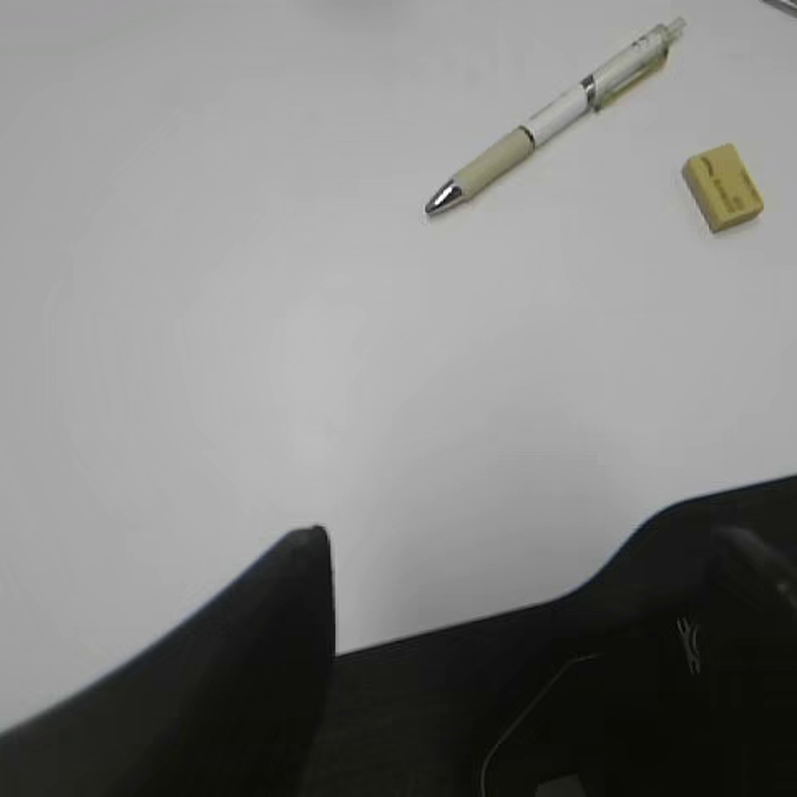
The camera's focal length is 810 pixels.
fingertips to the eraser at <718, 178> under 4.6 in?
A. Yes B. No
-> B
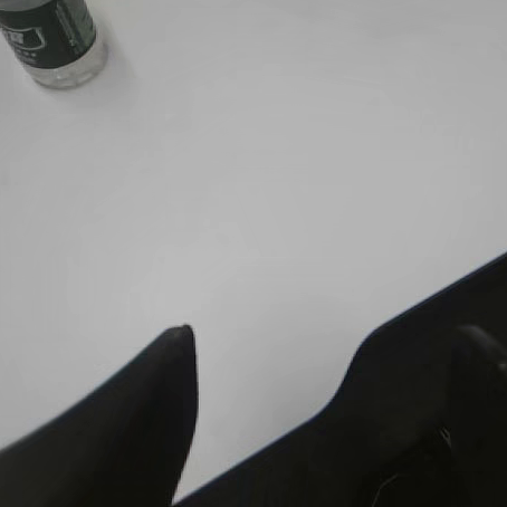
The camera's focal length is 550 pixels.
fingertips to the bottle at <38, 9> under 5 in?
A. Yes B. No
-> B
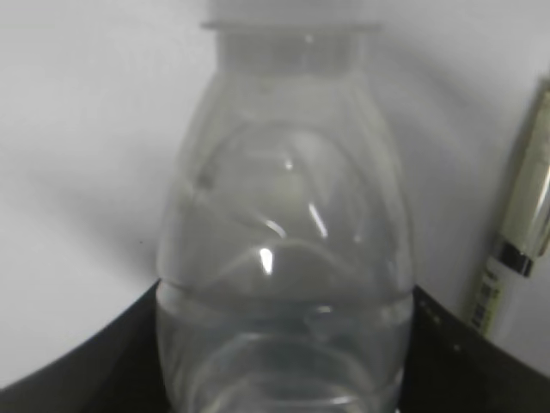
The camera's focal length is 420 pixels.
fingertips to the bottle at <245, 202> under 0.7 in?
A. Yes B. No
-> B
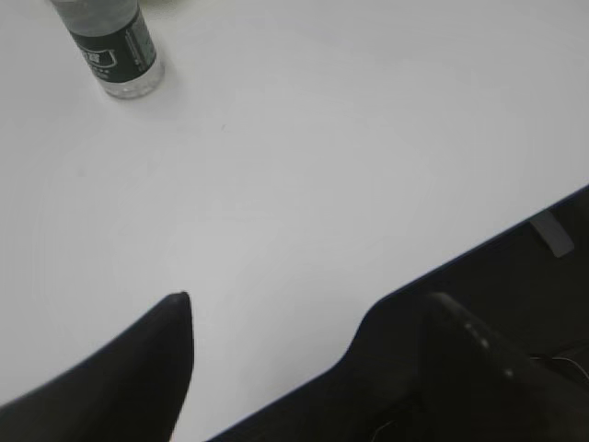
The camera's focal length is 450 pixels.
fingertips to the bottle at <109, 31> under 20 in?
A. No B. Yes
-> B
